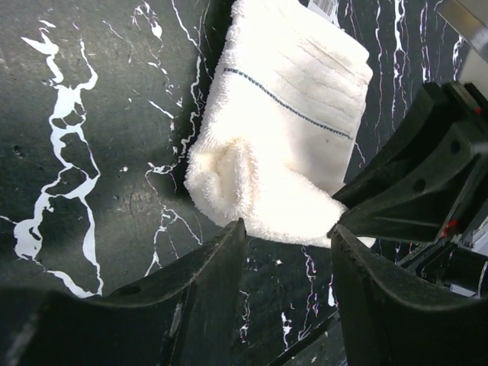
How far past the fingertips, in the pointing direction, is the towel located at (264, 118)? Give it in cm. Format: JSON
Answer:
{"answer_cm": 10.6}
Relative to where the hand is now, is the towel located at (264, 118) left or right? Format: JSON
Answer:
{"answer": "left"}
